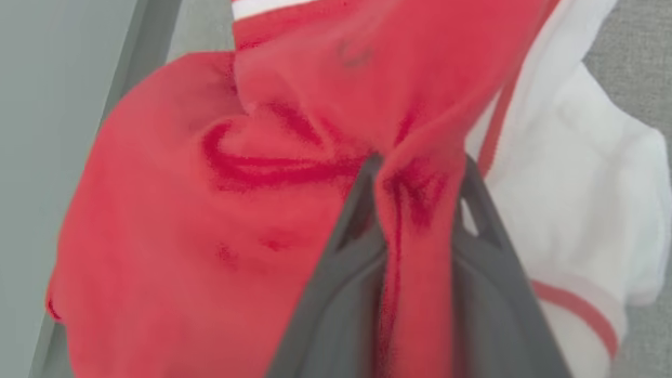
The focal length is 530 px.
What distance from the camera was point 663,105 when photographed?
18.9 cm

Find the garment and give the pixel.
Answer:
(276,186)

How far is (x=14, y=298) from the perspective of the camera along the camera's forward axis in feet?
1.864

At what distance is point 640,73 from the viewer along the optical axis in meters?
0.194

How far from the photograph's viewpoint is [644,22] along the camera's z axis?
19.6cm

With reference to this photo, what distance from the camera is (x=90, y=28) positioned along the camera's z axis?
555 millimetres

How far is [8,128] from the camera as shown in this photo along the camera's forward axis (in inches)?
20.08

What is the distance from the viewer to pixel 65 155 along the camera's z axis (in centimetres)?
57.4
